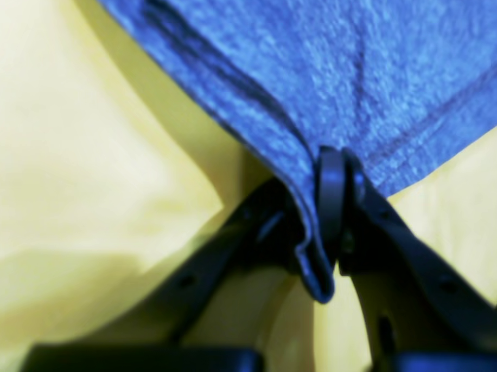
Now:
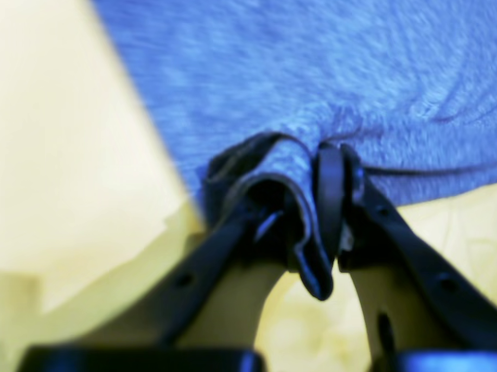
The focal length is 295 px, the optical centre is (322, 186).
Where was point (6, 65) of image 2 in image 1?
out of view
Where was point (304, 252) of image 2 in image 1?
on the gripper
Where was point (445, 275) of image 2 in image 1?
on the gripper
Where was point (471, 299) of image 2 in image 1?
on the gripper
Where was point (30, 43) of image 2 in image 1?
out of view
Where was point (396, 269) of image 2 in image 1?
on the gripper
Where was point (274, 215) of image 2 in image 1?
on the gripper
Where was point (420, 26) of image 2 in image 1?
out of view
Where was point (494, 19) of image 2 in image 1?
out of view
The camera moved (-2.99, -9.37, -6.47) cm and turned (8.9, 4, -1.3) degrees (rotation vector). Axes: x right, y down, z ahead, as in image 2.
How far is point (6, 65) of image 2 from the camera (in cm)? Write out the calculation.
Match in image 1: out of view, so can't triangulate
Depth by eye ~ 10.1 cm
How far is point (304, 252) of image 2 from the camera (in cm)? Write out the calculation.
Match in image 1: it moves with the camera, so can't triangulate
Depth by eye ~ 10.0 cm
